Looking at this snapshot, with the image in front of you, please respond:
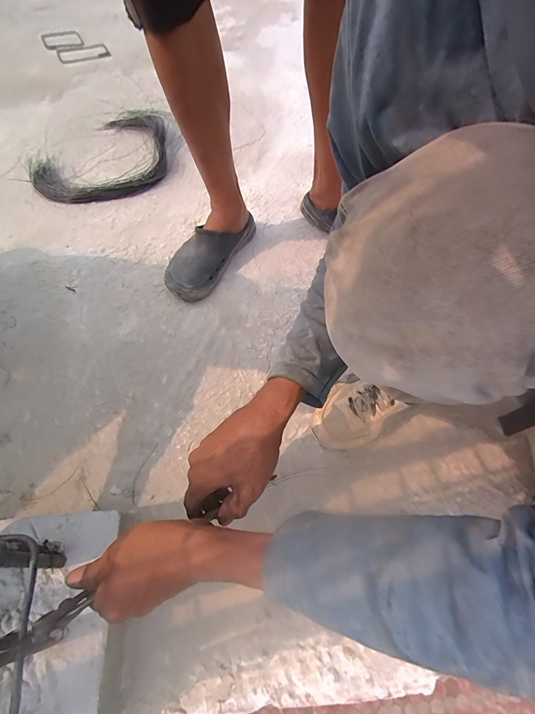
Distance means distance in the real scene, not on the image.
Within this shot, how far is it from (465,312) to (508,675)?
0.197 metres

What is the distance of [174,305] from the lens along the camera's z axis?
66.1cm

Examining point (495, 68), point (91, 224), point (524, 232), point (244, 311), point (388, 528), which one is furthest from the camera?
point (91, 224)

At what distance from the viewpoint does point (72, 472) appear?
483 mm

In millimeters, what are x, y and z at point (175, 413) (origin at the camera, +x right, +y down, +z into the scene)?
(-154, 95, 537)

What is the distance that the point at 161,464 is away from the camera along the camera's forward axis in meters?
0.487

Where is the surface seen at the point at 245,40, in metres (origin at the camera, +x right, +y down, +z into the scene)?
(-0.109, -1.576, 1.604)

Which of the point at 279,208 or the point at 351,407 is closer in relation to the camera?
the point at 351,407

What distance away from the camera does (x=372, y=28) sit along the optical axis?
6.86 inches

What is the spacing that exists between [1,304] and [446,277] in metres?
0.835

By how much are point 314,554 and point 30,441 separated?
0.492 m

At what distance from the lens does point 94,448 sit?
0.504 meters

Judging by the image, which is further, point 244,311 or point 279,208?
point 279,208

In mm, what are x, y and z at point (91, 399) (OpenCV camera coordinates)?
(-298, 72, 546)

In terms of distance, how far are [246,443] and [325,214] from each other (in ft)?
2.041

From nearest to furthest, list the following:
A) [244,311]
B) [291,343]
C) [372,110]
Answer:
[372,110]
[291,343]
[244,311]

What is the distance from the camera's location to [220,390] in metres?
0.555

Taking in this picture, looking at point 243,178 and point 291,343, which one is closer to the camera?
point 291,343

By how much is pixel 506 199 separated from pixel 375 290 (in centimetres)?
5.2

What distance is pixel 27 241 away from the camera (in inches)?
31.41

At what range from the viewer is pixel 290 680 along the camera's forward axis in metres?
0.361

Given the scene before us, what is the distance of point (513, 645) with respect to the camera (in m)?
0.169
